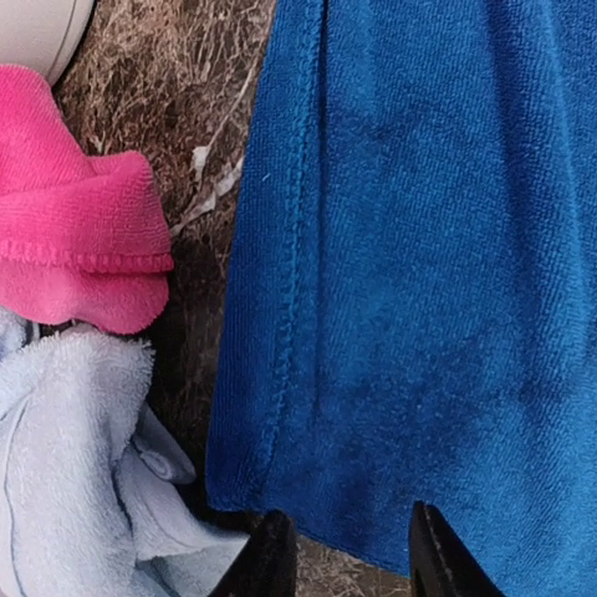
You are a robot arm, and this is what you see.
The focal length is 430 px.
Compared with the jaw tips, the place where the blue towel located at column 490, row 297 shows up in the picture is higher.
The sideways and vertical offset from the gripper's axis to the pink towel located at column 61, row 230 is 7.4 cm to the left and 6.6 cm up.
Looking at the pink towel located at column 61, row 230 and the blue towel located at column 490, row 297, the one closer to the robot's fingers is the blue towel.
